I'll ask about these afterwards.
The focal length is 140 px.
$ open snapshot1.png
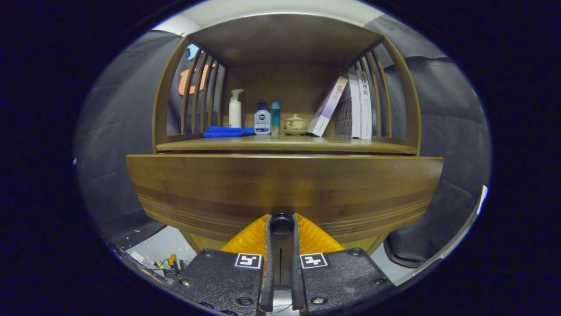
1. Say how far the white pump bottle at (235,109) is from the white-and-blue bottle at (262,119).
Estimated: 11.0 centimeters.
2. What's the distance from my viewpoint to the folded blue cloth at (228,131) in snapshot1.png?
About 40.3 centimeters from the camera.
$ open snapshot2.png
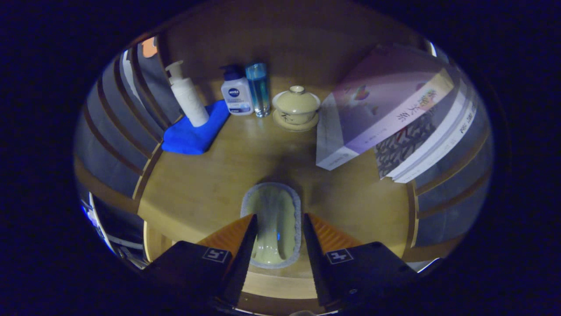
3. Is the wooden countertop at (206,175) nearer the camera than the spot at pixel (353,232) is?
No.
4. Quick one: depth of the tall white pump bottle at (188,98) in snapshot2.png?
About 20.1 centimeters.
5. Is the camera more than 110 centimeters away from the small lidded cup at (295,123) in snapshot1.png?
No.
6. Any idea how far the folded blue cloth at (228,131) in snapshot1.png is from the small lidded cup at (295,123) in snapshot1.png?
About 21.9 centimeters.
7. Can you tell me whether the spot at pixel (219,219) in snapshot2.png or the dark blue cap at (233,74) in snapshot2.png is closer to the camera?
The spot at pixel (219,219) in snapshot2.png is nearer.
